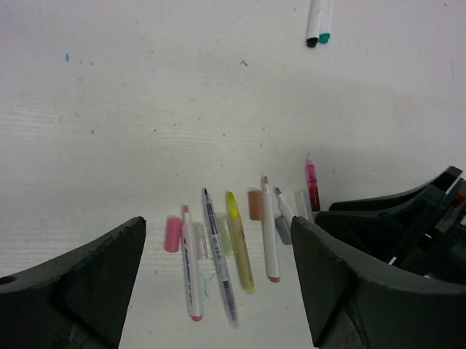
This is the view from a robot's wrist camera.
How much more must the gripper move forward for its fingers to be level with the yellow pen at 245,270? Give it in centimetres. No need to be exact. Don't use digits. four centimetres
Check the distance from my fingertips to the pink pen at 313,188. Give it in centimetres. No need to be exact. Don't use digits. nineteen centimetres
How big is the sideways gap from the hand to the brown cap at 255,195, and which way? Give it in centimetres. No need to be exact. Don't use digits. three centimetres to the right
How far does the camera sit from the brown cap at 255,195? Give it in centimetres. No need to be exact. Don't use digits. twenty-nine centimetres
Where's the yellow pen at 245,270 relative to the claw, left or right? right
